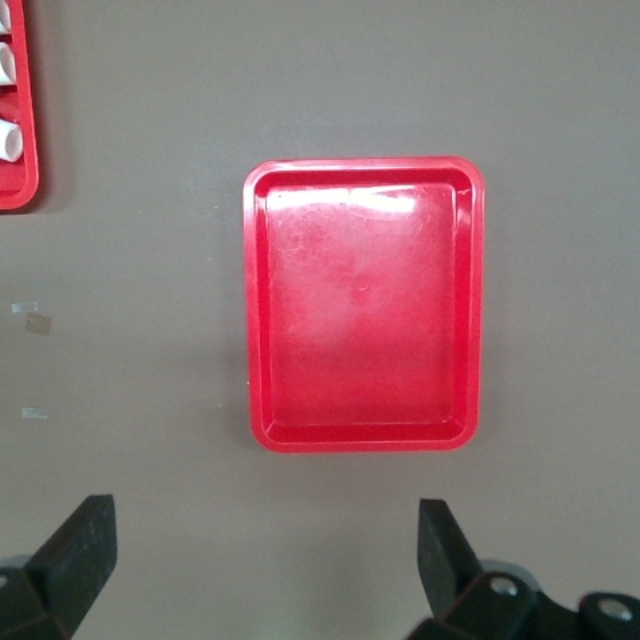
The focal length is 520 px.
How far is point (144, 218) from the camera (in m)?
0.598
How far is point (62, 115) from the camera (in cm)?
58.2
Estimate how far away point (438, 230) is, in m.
0.593
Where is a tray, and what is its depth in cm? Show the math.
Position in the image: (364, 306)
Edges: (363, 159), (367, 451)
Apparent size = sqrt((367 - 363)**2 + (451 - 159)**2) = 292 px
Physical size ~ 33.1 cm
Distance = focal length * physical size / apparent size = 520 * 33.1 / 292 = 58.9 cm
